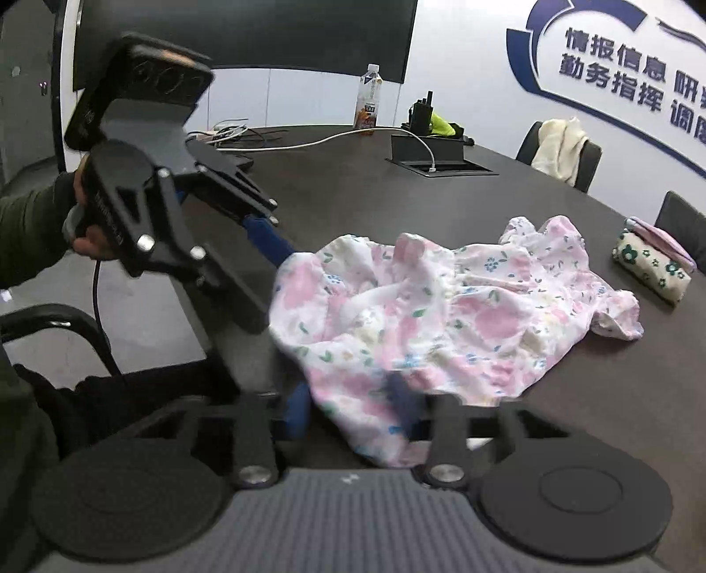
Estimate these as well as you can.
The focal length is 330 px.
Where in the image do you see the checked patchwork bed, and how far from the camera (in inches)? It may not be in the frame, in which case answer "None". None
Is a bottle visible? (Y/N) Y
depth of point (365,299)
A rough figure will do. ~7 inches
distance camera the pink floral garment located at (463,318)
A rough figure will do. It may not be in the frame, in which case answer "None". ~7 inches
